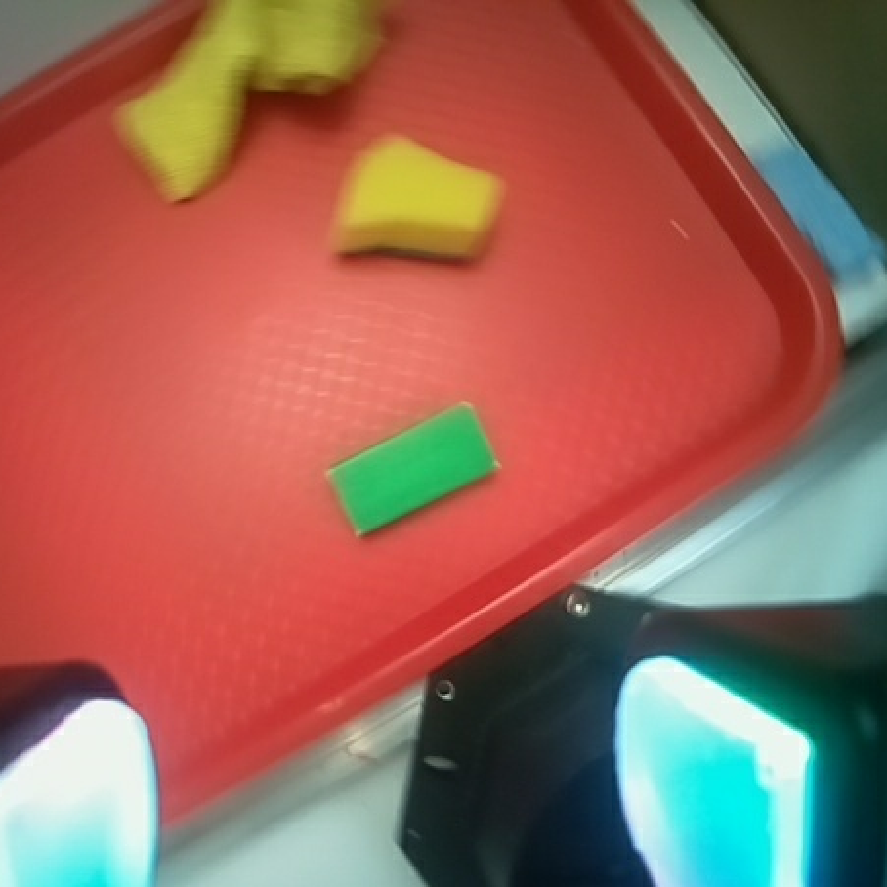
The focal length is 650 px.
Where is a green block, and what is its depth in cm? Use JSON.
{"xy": [444, 454], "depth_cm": 25.2}
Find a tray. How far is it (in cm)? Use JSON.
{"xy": [83, 391], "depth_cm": 27.0}
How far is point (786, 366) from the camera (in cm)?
25.9
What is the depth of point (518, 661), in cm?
24.2
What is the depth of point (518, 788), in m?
0.20
